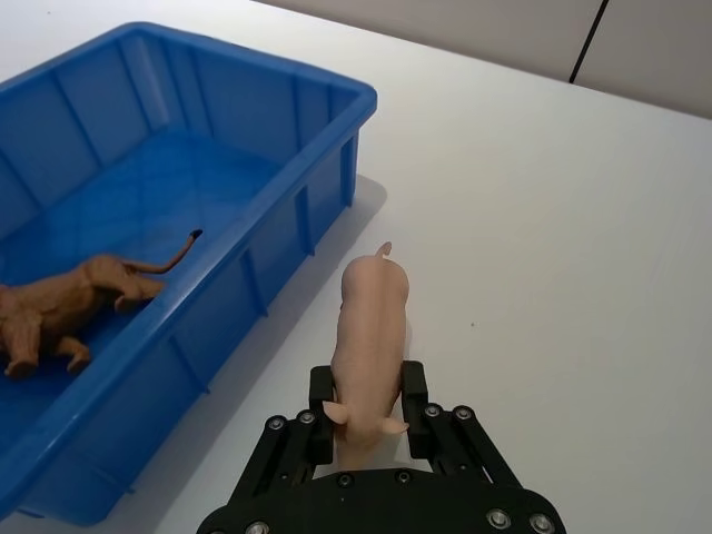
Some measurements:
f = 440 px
depth of the point at 356,483
No need to be exact.
Answer: Roughly 110 mm.
depth of the pink pig doll located at 371,324
No need to be exact.
Answer: Roughly 171 mm.
depth of the point at 694,116
No need to be exact.
Answer: Roughly 372 mm.
depth of the point at 227,92
No need to be exact.
Answer: Roughly 279 mm.
depth of the point at 669,398
No need to be exact.
Answer: Roughly 208 mm.
depth of the point at 640,68
No need to be exact.
Answer: Roughly 369 mm.
